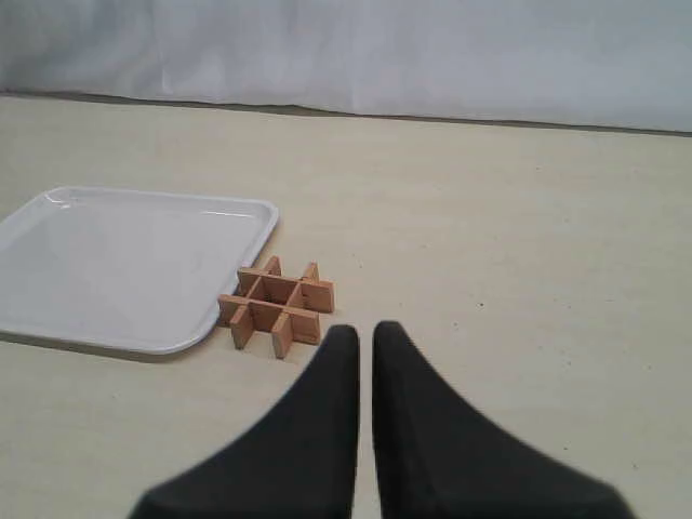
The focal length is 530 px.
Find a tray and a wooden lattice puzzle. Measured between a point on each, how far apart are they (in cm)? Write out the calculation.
Tray: at (119, 269), depth ~ 43.6 cm
Wooden lattice puzzle: at (275, 303), depth ~ 39.0 cm
Offset in the image plane ~ 13.4 cm
Depth offset = 43.6 - 39.0 = 4.6 cm
Distance = sqrt(offset in the image plane**2 + depth offset**2) = sqrt(13.4**2 + 4.6**2) = 14.2 cm
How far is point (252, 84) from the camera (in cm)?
67.1
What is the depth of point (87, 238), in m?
0.47
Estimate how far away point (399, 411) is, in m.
0.08
